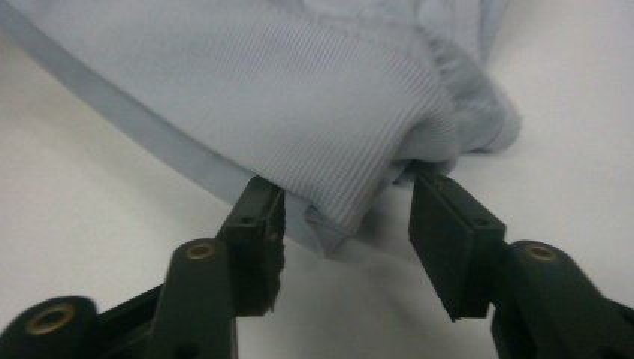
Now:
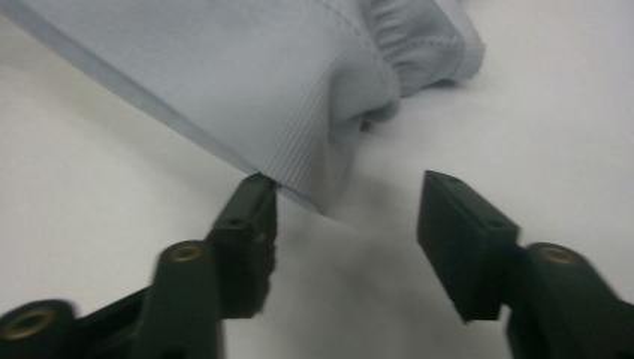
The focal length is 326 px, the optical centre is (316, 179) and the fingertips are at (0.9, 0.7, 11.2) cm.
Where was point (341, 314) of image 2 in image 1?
out of view
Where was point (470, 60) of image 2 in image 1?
[509, 129]
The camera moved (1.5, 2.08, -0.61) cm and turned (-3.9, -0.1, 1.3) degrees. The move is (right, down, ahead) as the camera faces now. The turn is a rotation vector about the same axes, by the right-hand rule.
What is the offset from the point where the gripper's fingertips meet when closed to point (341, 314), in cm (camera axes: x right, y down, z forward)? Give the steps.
In image 1: out of view, so can't triangulate
Depth by eye ≈ 12.8 cm
Right of the camera = (x - centre x) · depth / focal length = (341 - 316) · 12.8 / 326 = 1.0 cm
Down from the camera = (y - centre y) · depth / focal length = (314 - 179) · 12.8 / 326 = 5.3 cm
Offset = (right, down, depth) - fingertips = (1.0, 5.3, 12.8) - (0.9, 0.7, 11.2) = (0.1, 4.6, 1.6) cm
Would the fingertips close on that exact spot? no
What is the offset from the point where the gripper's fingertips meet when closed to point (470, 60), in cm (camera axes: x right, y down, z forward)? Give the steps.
In image 1: (509, 129)
Lens distortion: small
Without the rotation = (509, 129) rotated by (3.9, 0.1, -1.3) degrees = (511, 101)
Disparity in x = 511 - 470 = 41 px
Pixels from centre = 511 - 316 = 195 px
Depth = (focal length · move right - pixels from centre · move ahead) / disparity = (326 · 1.5 - 195 · (-0.61)) / 41 = (489 - (-118.95)) / 41 = 607.95 / 41 = 14.8 cm
Right of the camera = (x - centre x) · depth / focal length = (470 - 316) · 14.8 / 326 = 7.0 cm
Down from the camera = (y - centre y) · depth / focal length = (60 - 179) · 14.8 / 326 = -5.4 cm
Offset = (right, down, depth) - fingertips = (7.0, -5.4, 14.8) - (0.9, 0.7, 11.2) = (6.1, -6.1, 3.6) cm
Would the fingertips close on that exact spot? no
